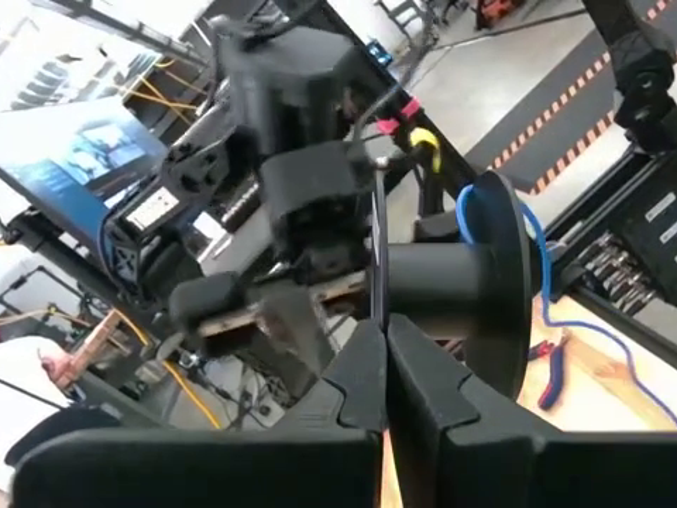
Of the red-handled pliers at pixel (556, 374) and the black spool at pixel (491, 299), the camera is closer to the black spool.
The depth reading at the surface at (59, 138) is 99.4 centimetres.
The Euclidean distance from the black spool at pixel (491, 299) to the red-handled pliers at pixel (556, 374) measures 43.5 centimetres.
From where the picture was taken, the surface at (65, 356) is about 260.3 centimetres away.
